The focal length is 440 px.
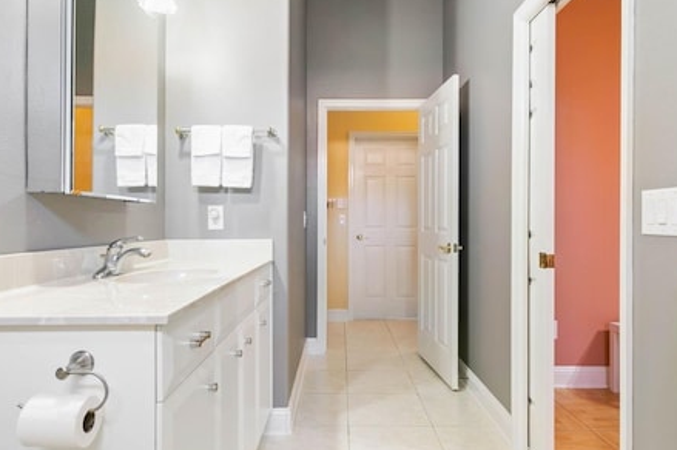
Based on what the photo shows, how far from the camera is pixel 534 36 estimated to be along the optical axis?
1.95m

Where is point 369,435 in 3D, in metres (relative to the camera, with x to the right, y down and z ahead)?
(0.15, 1.02, 2.13)

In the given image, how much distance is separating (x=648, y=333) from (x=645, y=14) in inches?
34.3

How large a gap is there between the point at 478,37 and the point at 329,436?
236 cm

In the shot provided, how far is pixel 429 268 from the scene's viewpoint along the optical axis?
3225mm

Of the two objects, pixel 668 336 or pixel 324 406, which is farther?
pixel 324 406

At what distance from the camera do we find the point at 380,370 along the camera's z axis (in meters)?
3.11

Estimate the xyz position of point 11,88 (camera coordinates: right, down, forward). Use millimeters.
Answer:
(-889, -372, 1157)

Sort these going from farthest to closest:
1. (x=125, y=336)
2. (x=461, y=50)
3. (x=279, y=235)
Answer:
(x=461, y=50) → (x=279, y=235) → (x=125, y=336)

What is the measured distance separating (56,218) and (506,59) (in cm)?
207

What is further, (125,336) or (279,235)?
(279,235)

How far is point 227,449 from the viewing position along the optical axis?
1316 mm

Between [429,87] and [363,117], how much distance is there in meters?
1.36

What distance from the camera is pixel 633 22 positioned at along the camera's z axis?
49.0 inches

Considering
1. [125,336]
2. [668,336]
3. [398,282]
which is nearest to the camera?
[125,336]

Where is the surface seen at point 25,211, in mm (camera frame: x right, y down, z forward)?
(-890, -38, 1216)

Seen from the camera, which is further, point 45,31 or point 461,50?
point 461,50

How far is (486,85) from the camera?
246 centimetres

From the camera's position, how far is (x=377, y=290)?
479 centimetres

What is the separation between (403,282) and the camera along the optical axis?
4.80 m

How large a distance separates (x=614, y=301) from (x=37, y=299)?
3.00 metres

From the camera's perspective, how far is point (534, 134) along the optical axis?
1932 millimetres

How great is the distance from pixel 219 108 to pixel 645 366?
77.1 inches
